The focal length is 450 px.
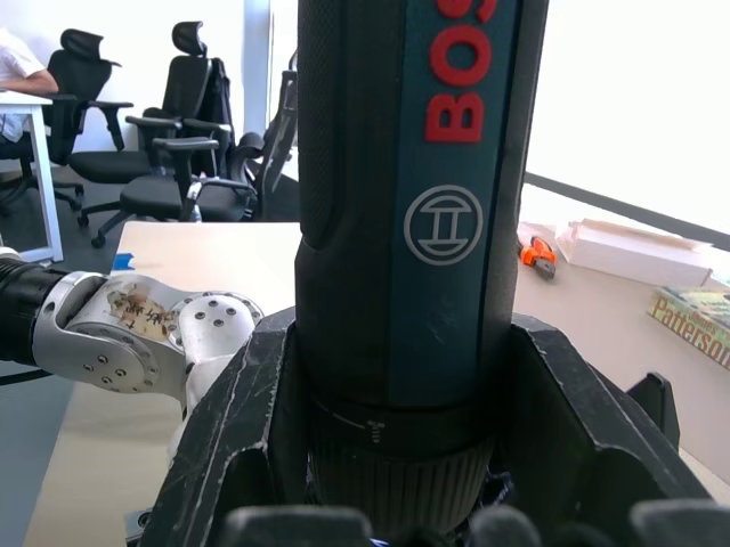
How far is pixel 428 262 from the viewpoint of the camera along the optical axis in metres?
0.06

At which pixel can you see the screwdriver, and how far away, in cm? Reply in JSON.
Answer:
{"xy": [411, 228], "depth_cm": 6.2}

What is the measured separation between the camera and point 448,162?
60 mm

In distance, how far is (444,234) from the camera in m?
0.06

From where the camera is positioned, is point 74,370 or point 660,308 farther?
point 660,308

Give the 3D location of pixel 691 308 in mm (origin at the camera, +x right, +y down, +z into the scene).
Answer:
(353, 44, 480)

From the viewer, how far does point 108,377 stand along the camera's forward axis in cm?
24.4

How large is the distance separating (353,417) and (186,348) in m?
0.18

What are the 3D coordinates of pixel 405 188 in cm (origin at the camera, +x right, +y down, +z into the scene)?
(0.5, -1.1, 6.0)

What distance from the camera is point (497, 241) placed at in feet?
0.22

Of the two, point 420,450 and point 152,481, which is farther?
point 152,481

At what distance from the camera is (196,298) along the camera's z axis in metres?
0.27

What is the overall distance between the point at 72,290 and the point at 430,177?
10.04 inches

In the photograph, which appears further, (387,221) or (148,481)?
(148,481)

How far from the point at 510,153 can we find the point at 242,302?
23.8 centimetres

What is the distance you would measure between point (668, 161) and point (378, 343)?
1.00m

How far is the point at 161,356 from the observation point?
0.789 feet

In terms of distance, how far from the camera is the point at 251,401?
6.2 cm
